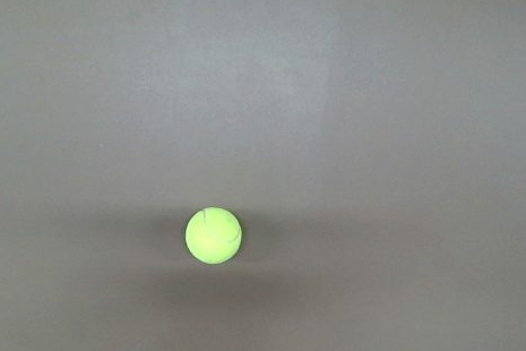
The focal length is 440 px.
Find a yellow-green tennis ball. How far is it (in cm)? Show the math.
Position in the image: (213, 230)
Opposite edges: (213, 207), (213, 263)
Size in the image = 263 - 207 = 56 px
True size ≈ 6.0 cm
Depth = focal length * true size / size in the image = 440 * 6.0 / 56 = 47.1 cm
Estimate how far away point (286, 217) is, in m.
0.55
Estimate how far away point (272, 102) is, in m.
0.52
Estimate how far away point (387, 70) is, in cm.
51.6
